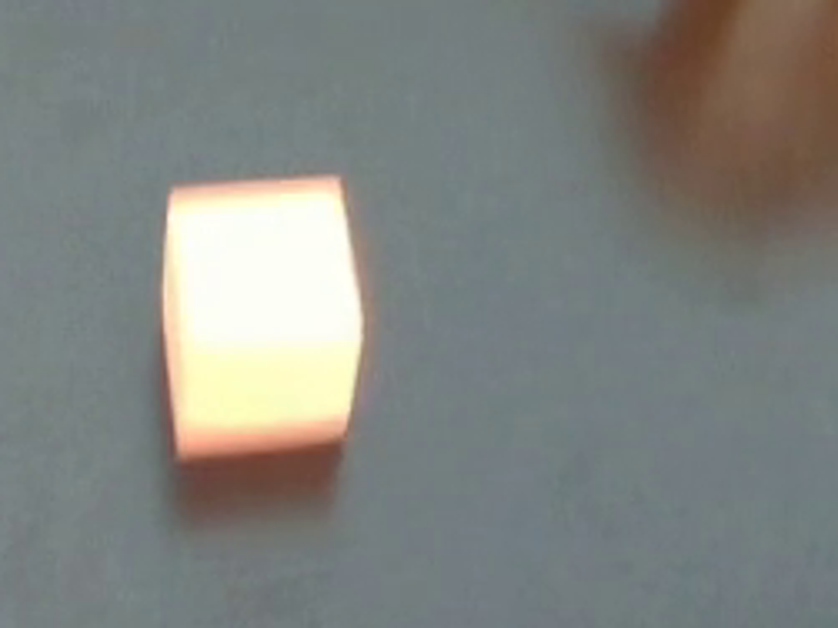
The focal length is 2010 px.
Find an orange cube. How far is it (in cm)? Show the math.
Position in the image: (258, 288)
Edge pixels: (166, 322), (363, 312)
Span in pixels = √((363 − 166)² + (322 − 312)²) = 197 px
Physical span ≈ 4.0 cm
Distance = focal length × physical span / span in pixels = 2010 × 4.0 / 197 = 40.8 cm
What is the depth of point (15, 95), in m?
0.49
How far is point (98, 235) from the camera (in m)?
0.47
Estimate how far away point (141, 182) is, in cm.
47.8
